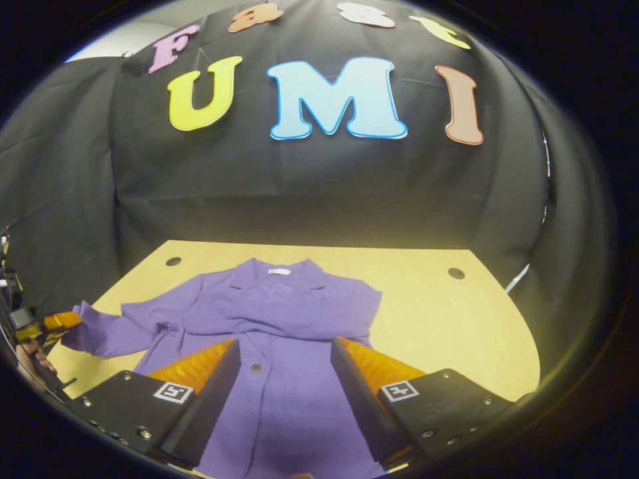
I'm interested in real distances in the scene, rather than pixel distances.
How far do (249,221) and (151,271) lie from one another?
379mm

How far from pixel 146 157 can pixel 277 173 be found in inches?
22.23

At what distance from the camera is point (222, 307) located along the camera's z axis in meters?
0.40

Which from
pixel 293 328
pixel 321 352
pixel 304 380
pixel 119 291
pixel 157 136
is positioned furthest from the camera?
pixel 157 136

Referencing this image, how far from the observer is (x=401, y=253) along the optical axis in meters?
0.63

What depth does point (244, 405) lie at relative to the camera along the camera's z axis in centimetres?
18.9

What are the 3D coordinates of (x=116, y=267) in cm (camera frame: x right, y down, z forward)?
(-106.0, 16.1, 74.2)

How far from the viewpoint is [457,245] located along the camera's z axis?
0.63m

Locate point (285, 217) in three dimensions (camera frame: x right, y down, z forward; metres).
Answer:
(-0.100, -0.077, 0.636)

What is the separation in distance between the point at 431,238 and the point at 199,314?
69.4 centimetres

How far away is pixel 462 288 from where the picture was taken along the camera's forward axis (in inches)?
18.16

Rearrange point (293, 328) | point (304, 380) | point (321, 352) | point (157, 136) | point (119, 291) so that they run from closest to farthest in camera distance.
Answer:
point (304, 380), point (321, 352), point (293, 328), point (119, 291), point (157, 136)

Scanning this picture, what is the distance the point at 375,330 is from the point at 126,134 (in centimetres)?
115.7

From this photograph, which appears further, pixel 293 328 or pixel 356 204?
pixel 356 204

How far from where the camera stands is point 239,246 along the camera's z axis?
26.65 inches

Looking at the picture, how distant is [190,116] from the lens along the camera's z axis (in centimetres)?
49.5

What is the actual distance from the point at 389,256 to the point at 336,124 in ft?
1.45

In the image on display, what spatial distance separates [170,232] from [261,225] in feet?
1.39

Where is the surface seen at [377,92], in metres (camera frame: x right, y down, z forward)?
(0.167, -0.428, 0.414)

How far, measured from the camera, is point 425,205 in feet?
1.88

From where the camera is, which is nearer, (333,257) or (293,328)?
(293,328)

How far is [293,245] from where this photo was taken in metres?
0.68

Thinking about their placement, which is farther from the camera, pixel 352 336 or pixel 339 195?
pixel 339 195
